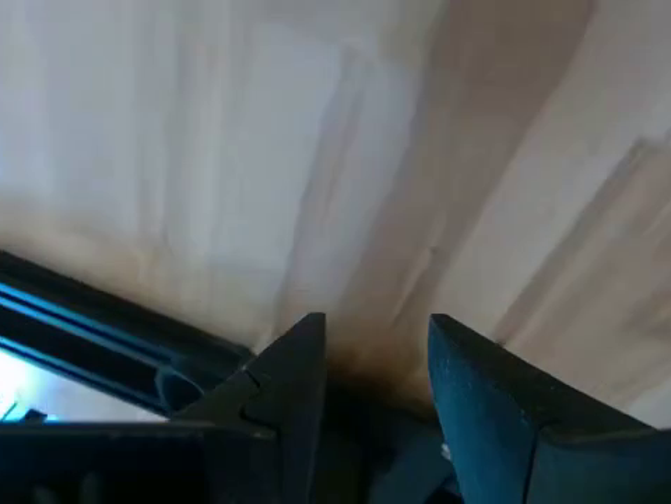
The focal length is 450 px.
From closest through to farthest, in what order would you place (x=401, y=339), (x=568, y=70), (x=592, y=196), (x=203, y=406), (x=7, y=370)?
(x=203, y=406) < (x=568, y=70) < (x=592, y=196) < (x=401, y=339) < (x=7, y=370)

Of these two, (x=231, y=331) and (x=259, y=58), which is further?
(x=231, y=331)

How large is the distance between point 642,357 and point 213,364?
0.698 ft

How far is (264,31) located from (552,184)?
0.117 metres

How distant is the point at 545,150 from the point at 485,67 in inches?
1.43

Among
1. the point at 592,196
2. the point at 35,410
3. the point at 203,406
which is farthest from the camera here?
the point at 35,410

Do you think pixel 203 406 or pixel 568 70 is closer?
pixel 203 406

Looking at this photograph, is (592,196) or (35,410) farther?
(35,410)

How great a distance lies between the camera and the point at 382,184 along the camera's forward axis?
181mm

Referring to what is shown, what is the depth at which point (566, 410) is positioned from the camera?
0.062m

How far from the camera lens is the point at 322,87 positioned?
16.5 centimetres

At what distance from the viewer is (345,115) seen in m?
0.169

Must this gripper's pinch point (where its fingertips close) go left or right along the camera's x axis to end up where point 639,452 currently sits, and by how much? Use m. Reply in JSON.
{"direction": "right", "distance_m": 0.017}

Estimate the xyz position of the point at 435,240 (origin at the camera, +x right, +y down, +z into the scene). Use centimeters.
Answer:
(4.2, -0.5, 19.1)

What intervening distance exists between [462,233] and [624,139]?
0.065 m

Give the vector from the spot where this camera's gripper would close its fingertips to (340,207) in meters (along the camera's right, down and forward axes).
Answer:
(-0.009, -0.039, 0.084)

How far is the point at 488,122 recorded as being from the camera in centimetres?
15.8

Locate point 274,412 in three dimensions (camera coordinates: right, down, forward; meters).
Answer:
(-0.008, 0.021, 0.060)

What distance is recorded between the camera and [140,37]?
171mm

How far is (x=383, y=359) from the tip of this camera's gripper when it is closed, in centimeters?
13.7

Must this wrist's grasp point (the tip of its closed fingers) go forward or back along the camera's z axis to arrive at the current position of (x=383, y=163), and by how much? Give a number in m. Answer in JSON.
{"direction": "forward", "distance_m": 0.067}

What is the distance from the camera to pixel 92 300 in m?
0.267

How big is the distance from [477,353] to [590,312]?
5.43 inches

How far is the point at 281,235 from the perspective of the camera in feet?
0.687

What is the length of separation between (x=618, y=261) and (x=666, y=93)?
0.065 meters

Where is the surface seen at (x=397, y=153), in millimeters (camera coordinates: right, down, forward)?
(24, -38, 172)

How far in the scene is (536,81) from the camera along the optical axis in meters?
0.147
